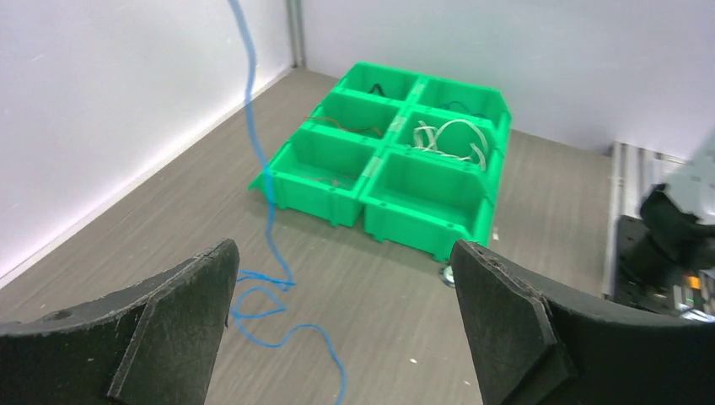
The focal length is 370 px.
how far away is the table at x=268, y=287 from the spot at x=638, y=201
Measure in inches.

Just about 23.8 in.

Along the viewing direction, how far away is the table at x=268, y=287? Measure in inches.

Approximately 18.9 in.

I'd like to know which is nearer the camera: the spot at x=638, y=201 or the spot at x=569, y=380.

The spot at x=569, y=380 is nearer.

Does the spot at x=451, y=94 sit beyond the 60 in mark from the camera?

No.

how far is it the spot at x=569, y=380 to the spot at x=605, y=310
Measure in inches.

0.7 in

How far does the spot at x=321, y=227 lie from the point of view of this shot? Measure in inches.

The depth is 21.6 in.

